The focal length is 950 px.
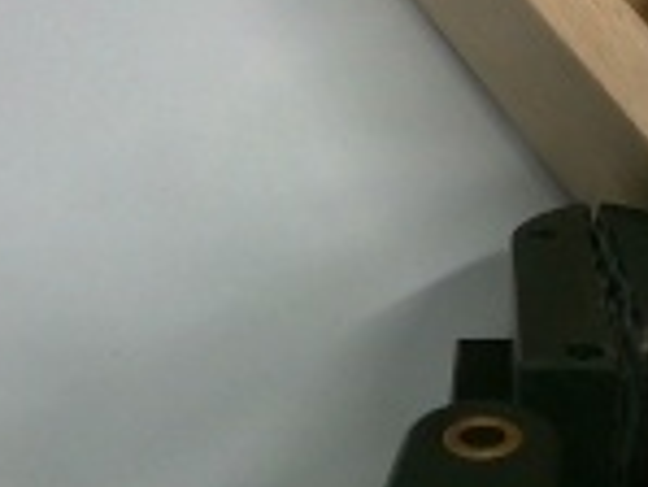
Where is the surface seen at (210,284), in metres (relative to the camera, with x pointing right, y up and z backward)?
(-0.013, -0.005, -0.123)

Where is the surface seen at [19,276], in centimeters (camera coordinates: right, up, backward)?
(-3.7, -0.4, -12.7)

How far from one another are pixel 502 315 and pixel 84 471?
0.052 meters

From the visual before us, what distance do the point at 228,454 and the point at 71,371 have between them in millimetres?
22

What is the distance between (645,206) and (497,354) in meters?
0.020

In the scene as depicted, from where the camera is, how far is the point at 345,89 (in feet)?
0.438

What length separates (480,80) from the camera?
13.1 centimetres

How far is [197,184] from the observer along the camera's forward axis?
130 mm

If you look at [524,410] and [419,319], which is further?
[419,319]

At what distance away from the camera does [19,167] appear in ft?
0.441

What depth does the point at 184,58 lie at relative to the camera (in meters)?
0.139

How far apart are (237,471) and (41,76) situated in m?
0.064

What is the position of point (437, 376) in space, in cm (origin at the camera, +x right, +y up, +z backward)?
(1.4, -1.6, -11.3)

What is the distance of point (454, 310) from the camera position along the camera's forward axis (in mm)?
117

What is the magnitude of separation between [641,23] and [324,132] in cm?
4.9

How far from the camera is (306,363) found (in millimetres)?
117

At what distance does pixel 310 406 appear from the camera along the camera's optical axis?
0.373 ft

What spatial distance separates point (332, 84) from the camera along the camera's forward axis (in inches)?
5.29

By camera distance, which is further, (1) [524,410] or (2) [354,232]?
(2) [354,232]
